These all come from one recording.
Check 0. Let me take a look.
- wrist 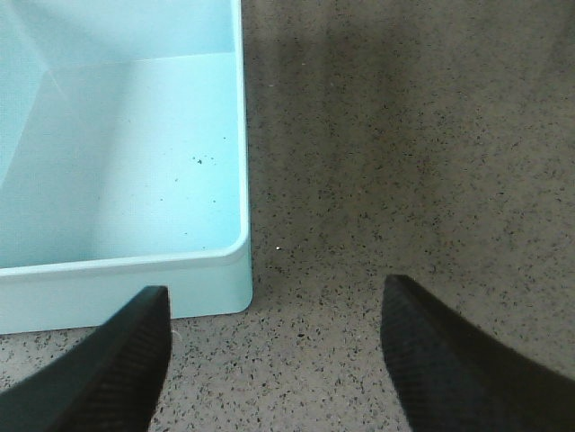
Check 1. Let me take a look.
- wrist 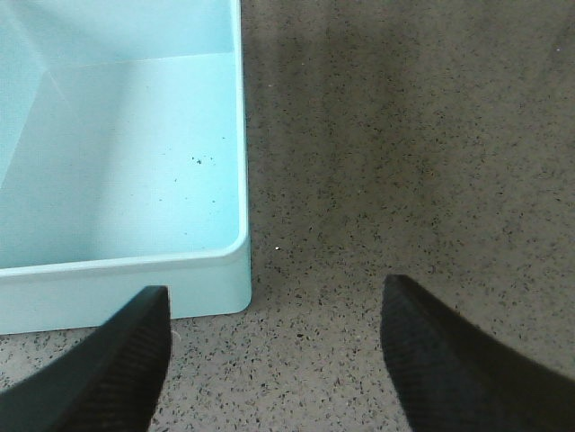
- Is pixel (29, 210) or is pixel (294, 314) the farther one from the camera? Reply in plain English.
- Pixel (29, 210) sits farther back.
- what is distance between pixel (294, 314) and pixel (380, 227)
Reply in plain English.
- Somewhere around 3.9 inches.
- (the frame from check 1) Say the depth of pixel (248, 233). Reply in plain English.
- Roughly 9.2 inches from the viewpoint.
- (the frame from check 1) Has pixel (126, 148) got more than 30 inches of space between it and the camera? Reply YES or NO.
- NO
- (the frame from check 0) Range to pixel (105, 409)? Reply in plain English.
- Its depth is about 2.9 inches.
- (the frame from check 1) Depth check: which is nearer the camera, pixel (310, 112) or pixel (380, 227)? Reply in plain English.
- Pixel (380, 227) is closer to the camera.
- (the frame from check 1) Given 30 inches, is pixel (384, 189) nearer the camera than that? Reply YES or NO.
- YES
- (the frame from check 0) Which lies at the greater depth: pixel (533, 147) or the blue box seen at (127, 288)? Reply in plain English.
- Pixel (533, 147) is further away.
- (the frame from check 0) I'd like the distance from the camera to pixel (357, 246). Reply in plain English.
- 13.5 inches.
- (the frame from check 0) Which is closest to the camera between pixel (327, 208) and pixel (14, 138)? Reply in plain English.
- Pixel (327, 208) sits closer.
